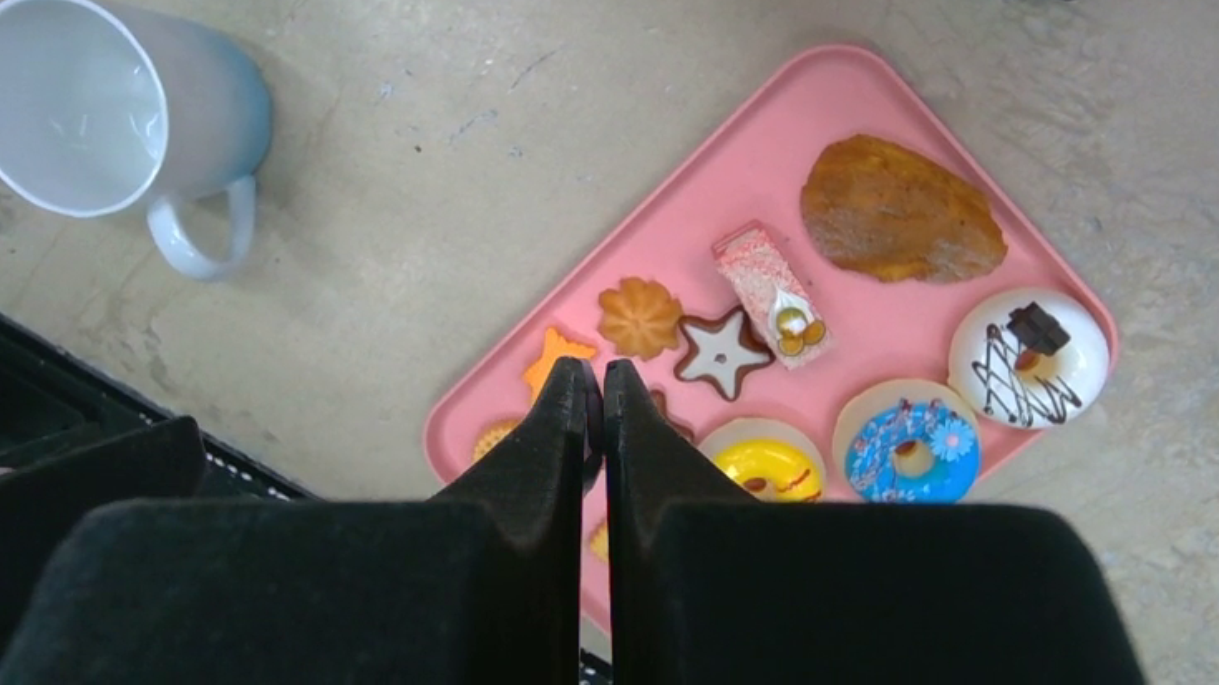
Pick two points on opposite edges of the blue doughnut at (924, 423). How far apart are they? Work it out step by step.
Real span ≈ 6.1 cm
Edges: (848, 451), (979, 451)
Span in pixels = 979 − 848 = 131 px
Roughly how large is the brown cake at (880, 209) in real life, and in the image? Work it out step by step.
Real span ≈ 9.8 cm
Edges: (805, 184), (1005, 251)
Span in pixels = √((1005 − 805)² + (251 − 184)²) = 211 px
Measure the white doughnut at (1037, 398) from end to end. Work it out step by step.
Real span ≈ 6.5 cm
Edges: (1029, 289), (1029, 428)
Span in pixels = 428 − 289 = 139 px
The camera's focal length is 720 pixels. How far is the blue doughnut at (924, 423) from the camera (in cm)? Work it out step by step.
Depth = focal length × real span / span in pixels = 720 × 6.1 / 131 = 33.5 cm
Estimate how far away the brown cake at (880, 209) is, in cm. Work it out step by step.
Depth = focal length × real span / span in pixels = 720 × 9.8 / 211 = 33.4 cm
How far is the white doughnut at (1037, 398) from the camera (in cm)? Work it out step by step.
Depth = focal length × real span / span in pixels = 720 × 6.5 / 139 = 33.7 cm
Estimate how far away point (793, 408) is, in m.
0.372
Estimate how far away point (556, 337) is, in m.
0.366
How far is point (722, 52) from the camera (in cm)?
33.8
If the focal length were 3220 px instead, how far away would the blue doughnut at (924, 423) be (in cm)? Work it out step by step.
Depth = focal length × real span / span in pixels = 3220 × 6.1 / 131 = 149.9 cm
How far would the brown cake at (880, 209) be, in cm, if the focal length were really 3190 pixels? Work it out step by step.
Depth = focal length × real span / span in pixels = 3190 × 9.8 / 211 = 148.2 cm
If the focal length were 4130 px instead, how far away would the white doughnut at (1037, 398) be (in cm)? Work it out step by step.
Depth = focal length × real span / span in pixels = 4130 × 6.5 / 139 = 193.1 cm
